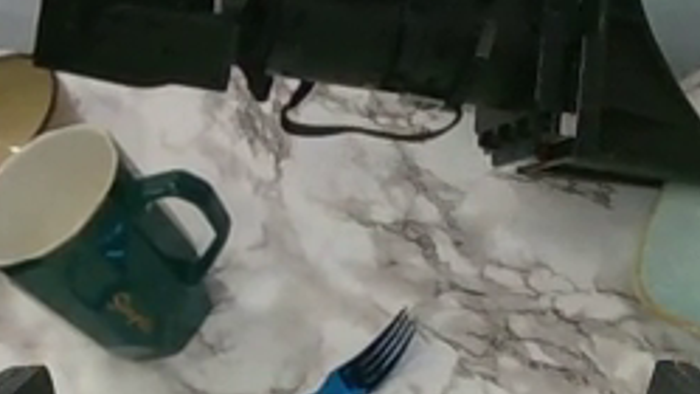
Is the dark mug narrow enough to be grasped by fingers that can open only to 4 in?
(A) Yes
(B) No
A
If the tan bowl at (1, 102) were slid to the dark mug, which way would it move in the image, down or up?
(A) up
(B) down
B
